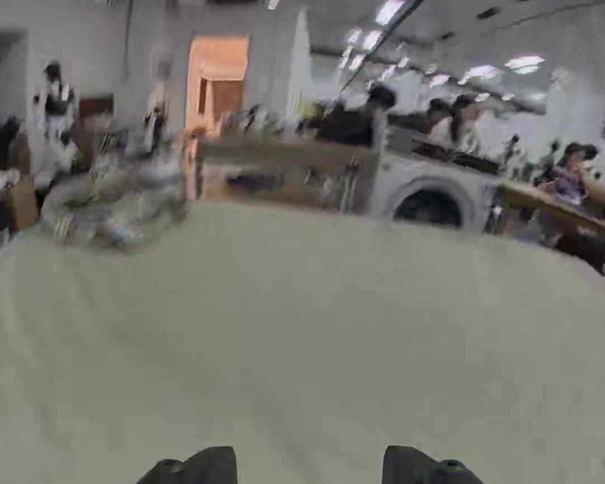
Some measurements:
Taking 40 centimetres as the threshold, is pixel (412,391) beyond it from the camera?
No
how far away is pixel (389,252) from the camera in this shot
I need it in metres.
0.725 metres
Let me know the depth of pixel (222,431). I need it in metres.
0.248 metres
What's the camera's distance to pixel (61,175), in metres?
2.739 metres
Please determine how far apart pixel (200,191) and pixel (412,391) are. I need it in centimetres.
161.3 centimetres
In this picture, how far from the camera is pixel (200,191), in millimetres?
1707 millimetres
